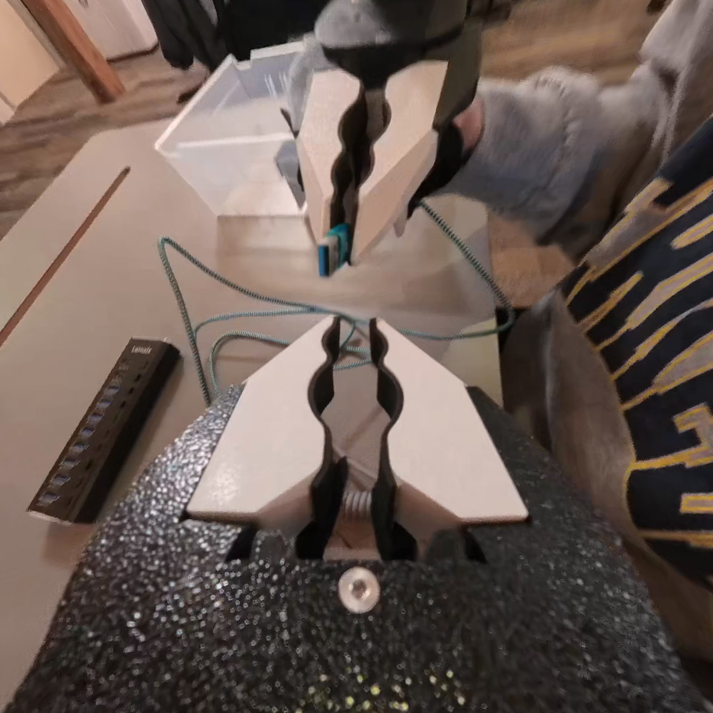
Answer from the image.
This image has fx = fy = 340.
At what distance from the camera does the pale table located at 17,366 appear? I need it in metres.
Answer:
Roughly 0.395 m.
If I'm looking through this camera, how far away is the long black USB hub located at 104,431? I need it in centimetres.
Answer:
The camera is 29.3 cm from the long black USB hub located at 104,431.
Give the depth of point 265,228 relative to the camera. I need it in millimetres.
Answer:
Maybe 430 mm.
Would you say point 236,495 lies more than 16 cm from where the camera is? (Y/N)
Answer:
N
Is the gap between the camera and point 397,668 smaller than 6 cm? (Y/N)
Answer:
Y
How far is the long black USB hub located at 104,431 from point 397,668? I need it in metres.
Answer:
Roughly 0.336 m in a straight line.
